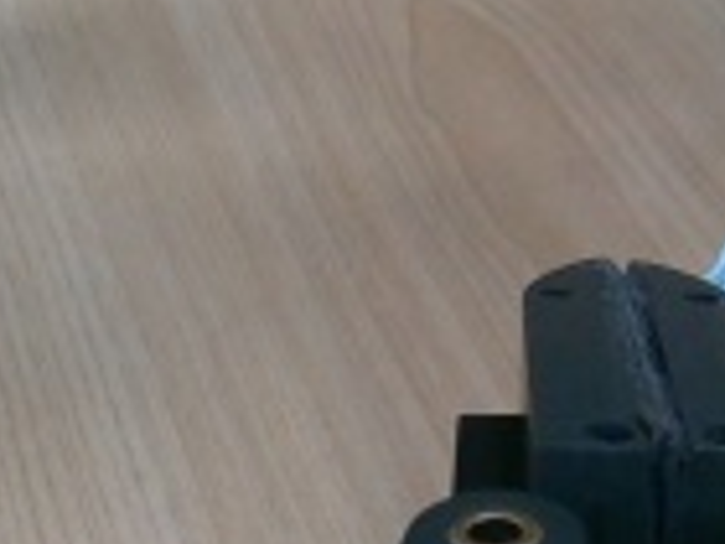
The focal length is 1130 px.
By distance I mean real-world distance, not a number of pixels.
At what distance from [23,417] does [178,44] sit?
8.4 cm

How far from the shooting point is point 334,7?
22.9 centimetres

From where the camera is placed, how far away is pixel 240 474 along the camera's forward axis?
165 mm

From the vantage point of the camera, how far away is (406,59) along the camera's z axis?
218 mm

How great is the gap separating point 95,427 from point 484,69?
97 mm

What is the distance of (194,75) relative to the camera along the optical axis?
21.9 cm

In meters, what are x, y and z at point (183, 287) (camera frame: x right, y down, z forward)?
(-0.028, 0.003, 0.188)

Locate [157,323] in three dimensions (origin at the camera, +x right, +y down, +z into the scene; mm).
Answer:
(-31, 8, 183)

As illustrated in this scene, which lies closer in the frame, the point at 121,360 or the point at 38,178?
the point at 121,360

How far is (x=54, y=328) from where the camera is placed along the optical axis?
0.18 meters

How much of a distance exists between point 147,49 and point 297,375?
0.08 meters

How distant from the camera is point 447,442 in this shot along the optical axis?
166mm

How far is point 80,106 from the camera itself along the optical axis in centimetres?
21.6

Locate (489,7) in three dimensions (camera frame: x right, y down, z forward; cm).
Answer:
(2.6, -5.3, 22.6)

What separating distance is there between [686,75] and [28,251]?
0.12 metres

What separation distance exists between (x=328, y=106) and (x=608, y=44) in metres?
0.06

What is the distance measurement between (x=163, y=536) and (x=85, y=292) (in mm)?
47

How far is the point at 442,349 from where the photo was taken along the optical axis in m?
0.17

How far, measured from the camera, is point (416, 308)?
0.594 feet
